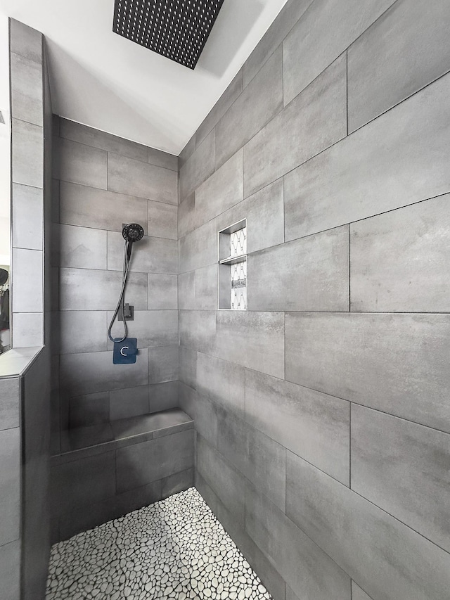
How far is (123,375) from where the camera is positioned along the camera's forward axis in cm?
196

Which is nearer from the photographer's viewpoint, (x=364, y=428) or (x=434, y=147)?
(x=434, y=147)

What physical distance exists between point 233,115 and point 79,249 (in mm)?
1330

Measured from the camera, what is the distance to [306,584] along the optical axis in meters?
1.00

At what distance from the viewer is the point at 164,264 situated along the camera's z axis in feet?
7.08

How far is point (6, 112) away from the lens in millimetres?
1421

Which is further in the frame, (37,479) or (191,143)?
(191,143)

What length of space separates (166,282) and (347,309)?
1.59 meters

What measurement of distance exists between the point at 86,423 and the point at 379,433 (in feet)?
6.06

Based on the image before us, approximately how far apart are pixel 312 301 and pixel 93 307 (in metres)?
1.55

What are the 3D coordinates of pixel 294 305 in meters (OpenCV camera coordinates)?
(0.29, 0.02, 1.07)

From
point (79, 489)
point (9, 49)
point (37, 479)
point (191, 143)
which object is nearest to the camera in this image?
point (37, 479)

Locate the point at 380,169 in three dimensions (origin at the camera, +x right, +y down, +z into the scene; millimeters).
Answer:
(462, -388, 773)

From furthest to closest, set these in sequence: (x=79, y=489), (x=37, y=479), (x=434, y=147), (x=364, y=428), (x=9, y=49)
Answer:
(x=79, y=489), (x=9, y=49), (x=37, y=479), (x=364, y=428), (x=434, y=147)

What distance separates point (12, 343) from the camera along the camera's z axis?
1226 millimetres

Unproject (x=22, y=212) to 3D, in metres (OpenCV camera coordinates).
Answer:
(-0.98, -0.42, 1.26)

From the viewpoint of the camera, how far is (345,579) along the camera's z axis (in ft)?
2.81

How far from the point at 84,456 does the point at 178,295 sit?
4.12 ft

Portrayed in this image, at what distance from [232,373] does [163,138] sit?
1.85 metres

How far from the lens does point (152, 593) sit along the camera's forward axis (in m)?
1.22

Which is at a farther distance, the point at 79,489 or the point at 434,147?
the point at 79,489

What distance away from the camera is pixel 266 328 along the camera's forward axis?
123cm

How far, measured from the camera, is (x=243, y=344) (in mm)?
1386
